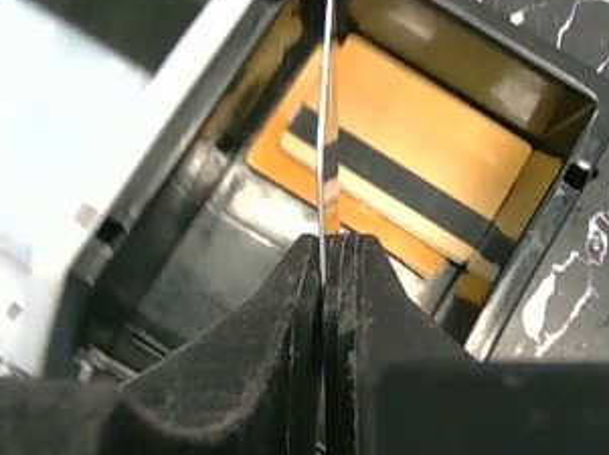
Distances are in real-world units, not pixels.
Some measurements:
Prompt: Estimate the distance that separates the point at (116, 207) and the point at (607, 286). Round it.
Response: About 20 cm apart.

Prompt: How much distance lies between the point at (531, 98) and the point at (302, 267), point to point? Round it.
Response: They're about 17 cm apart.

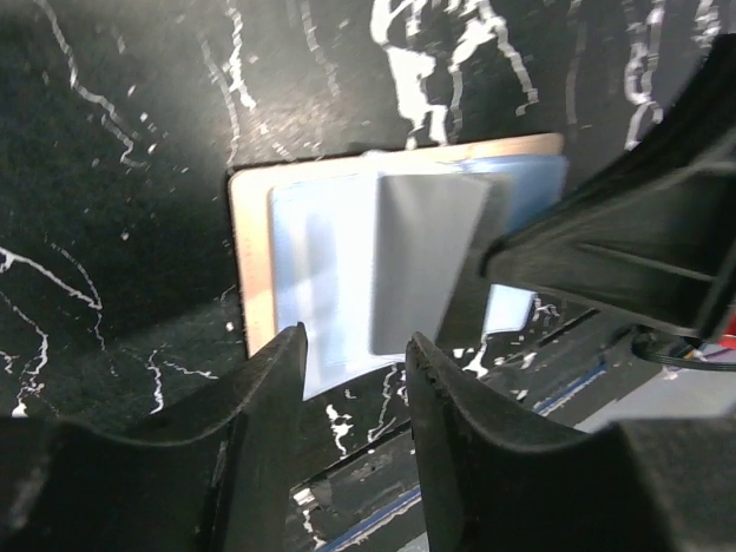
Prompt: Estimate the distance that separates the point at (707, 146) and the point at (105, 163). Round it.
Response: About 19 cm apart.

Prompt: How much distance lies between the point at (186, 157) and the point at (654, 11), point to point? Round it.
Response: They're about 23 cm apart.

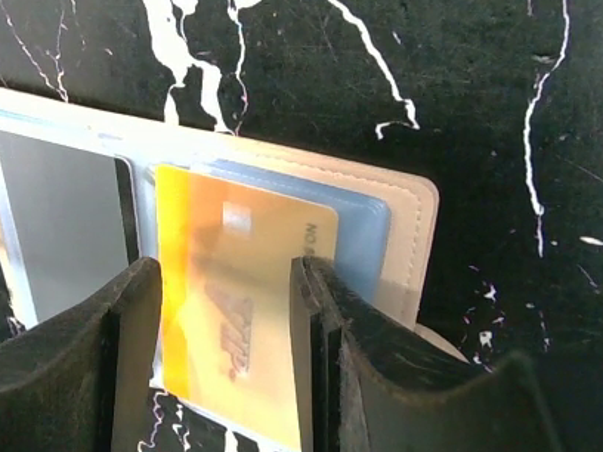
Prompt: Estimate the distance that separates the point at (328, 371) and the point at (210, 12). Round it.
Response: About 9 cm apart.

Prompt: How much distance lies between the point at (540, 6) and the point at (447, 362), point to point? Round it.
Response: They're about 7 cm apart.

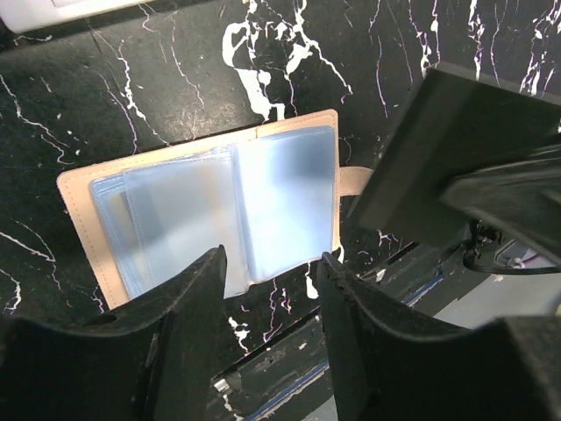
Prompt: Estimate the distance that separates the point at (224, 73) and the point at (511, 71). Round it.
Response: About 27 cm apart.

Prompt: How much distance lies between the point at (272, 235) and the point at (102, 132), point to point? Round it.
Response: They're about 11 cm apart.

